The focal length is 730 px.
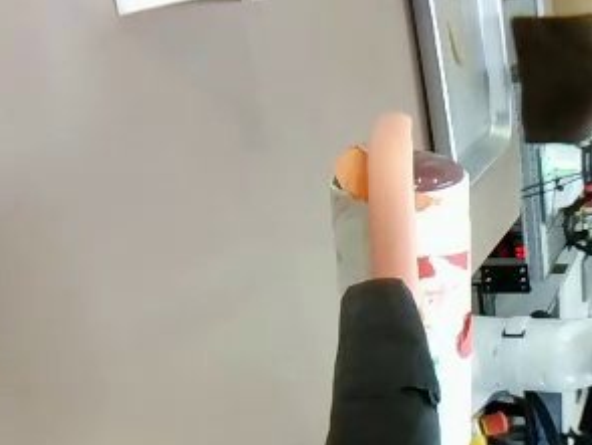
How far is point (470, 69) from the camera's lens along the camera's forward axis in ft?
3.007

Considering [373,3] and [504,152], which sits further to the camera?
[504,152]

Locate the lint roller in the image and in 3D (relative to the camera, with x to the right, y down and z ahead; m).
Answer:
[397, 248], at (0.027, 0.007, 0.192)

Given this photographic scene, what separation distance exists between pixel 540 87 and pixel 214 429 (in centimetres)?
60.2

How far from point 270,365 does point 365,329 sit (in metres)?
0.338

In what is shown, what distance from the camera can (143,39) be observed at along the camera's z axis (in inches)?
15.39

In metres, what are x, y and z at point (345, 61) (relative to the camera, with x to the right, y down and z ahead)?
(0.040, -0.137, 0.607)

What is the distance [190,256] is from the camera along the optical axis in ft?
1.377

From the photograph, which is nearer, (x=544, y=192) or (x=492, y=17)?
(x=492, y=17)

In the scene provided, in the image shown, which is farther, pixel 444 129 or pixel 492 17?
pixel 492 17

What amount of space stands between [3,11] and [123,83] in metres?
0.085

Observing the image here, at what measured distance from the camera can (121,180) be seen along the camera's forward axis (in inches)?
14.69

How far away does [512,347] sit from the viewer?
103.9 centimetres

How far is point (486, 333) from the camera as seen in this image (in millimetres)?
1071

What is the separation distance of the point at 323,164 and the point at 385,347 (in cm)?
41.8

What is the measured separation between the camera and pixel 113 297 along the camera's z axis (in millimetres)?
365

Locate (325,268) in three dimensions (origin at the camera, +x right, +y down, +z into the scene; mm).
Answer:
(22, 35, 563)

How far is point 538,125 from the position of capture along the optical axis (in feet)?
2.802
